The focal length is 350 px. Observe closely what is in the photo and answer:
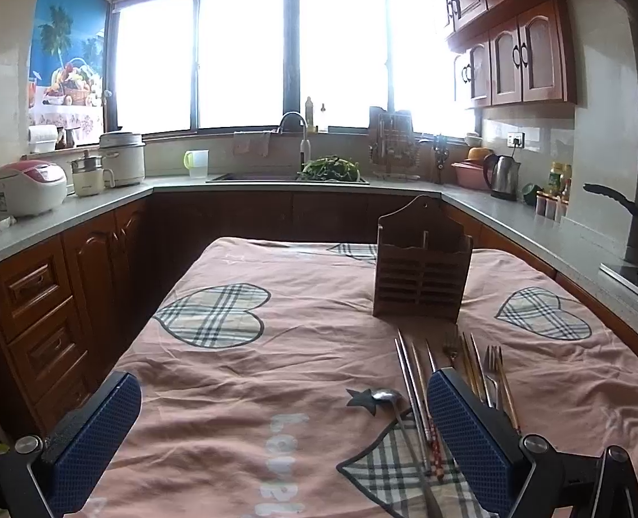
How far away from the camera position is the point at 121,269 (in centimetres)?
131.9

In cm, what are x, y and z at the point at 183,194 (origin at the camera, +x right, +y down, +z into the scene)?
(-65.2, -31.9, 157.8)

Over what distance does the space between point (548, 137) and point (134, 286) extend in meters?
2.137

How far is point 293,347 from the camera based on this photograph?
434 millimetres

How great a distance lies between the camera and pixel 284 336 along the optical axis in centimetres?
45.8

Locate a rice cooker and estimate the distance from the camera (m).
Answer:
(27, 186), 0.891 m

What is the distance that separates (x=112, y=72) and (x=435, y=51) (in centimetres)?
229.8

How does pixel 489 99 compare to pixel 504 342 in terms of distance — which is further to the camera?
pixel 489 99

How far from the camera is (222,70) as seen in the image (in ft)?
6.769

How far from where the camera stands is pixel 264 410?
32.4cm

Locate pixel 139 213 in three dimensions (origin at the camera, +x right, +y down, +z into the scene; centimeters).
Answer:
(-83.4, -21.9, 145.9)

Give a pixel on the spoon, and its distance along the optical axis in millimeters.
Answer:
[434, 512], 213 millimeters

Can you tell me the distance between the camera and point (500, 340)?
46.4cm

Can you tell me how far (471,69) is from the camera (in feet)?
5.278

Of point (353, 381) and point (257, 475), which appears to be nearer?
point (257, 475)

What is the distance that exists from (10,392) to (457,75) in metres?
2.613

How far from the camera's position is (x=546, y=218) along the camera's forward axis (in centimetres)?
116.1

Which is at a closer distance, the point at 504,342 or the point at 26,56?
the point at 504,342

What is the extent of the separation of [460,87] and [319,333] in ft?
6.409
